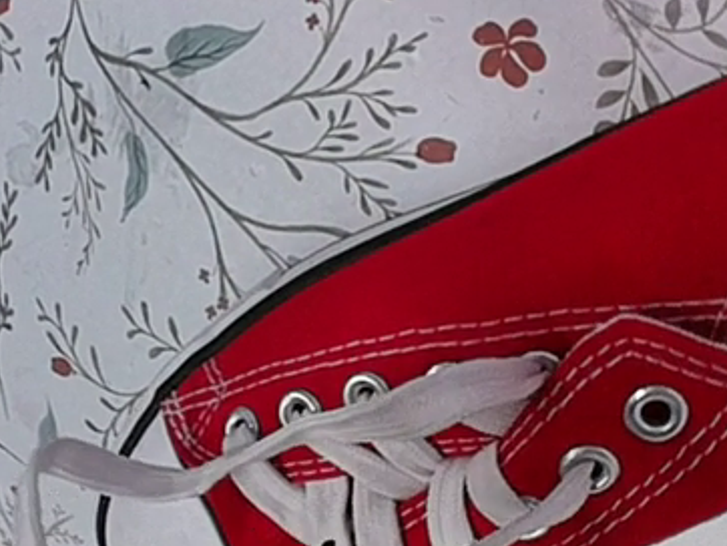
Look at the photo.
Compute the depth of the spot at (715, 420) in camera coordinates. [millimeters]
Roughly 91 millimeters from the viewpoint.
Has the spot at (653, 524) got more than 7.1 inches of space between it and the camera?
no
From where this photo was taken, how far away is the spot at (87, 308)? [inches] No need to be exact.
Roughly 8 inches.
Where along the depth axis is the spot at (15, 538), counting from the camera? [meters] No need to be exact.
The spot at (15, 538) sits about 0.24 meters away.
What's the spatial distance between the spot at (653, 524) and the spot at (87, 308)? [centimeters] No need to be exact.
They're about 18 centimeters apart.
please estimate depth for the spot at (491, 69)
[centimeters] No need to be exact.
15 centimeters, roughly.
